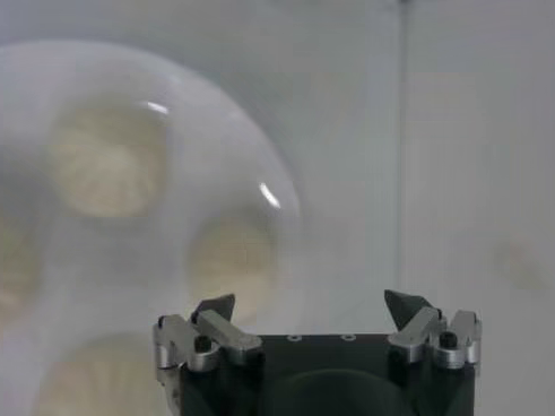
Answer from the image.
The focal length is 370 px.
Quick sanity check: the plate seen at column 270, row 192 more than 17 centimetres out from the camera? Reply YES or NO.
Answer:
YES
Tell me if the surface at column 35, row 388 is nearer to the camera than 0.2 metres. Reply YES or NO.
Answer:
NO
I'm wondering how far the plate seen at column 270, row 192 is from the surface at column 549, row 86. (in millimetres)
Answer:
291 millimetres
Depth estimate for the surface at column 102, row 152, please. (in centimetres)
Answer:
27.6 centimetres
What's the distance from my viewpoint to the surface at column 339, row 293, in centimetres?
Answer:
40.2 centimetres
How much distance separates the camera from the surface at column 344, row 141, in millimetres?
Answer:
418 millimetres
